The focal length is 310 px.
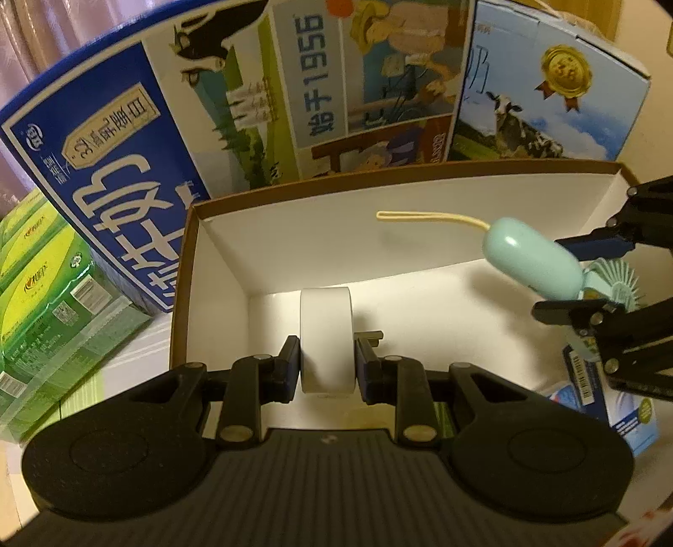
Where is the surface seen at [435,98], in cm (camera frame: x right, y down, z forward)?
(7.2, -11.4, 18.1)

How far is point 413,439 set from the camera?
59 millimetres

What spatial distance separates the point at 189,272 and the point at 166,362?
13.6cm

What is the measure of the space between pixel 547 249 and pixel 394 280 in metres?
0.135

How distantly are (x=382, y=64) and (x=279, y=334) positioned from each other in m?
0.206

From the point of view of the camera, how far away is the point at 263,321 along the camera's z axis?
0.250 metres

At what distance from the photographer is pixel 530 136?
234 millimetres

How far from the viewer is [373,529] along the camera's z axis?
0.036 m

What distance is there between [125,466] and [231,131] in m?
0.158

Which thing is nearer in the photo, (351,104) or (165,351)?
(351,104)

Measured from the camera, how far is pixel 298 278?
245 millimetres

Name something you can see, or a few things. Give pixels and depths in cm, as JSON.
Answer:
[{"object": "open white box", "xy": [420, 198], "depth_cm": 18.7}]

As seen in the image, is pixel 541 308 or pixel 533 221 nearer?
pixel 541 308

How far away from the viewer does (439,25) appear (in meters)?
0.134

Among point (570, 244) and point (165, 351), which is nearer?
point (570, 244)

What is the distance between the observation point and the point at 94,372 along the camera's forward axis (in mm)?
231

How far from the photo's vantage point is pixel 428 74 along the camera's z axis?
0.163 metres

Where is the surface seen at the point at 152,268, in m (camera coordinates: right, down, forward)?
(-0.132, 0.001, 0.209)
